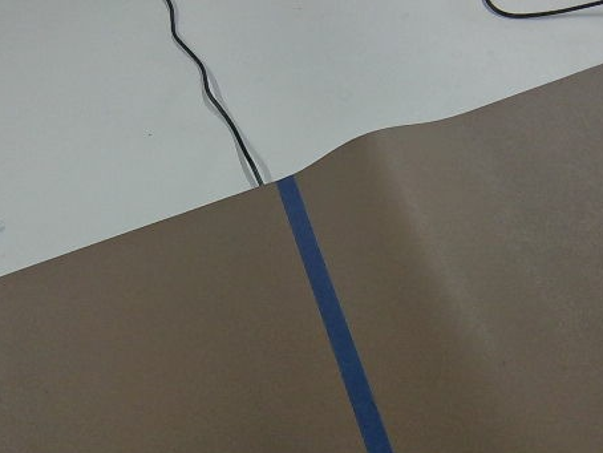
Question: What is the distance between the camera and pixel (89, 79)? (Unit: mm) Roughly is fine.
Answer: 568

Question: What is the distance between the camera and pixel (114, 295)? (Unit: mm) Roughly is fine.
Answer: 320

Question: What is the distance between the camera and pixel (478, 201)? (Unit: mm) Roughly is fine.
Answer: 306

Question: What is the distance between the camera and pixel (478, 401)? (Unit: mm) Roughly is fine.
Answer: 256

